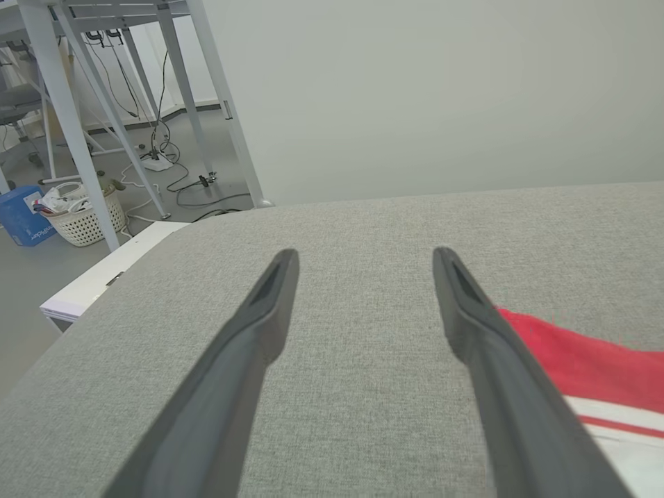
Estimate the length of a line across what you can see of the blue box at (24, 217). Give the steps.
True size ≈ 22.4 cm
Edges: (11, 191), (37, 243)
Apparent size = √((37 - 11)² + (243 - 191)²) = 58 px
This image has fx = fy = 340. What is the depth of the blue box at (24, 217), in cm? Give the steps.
Depth = focal length × true size / apparent size = 340 × 22.4 / 58 = 131.3 cm
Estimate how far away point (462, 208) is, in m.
0.379
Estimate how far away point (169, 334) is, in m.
0.283
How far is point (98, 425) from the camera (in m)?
0.221
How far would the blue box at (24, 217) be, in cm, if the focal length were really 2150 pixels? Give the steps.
Depth = focal length × true size / apparent size = 2150 × 22.4 / 58 = 830.3 cm
